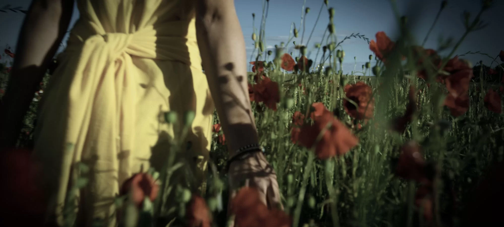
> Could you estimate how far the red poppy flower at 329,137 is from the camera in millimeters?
450 mm
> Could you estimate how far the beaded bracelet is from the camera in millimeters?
556 mm
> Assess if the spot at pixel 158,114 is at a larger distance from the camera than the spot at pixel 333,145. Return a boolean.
True
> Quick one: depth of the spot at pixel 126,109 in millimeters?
574 mm
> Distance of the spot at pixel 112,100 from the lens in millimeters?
574 mm
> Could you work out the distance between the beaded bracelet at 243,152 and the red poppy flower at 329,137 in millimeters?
156 mm
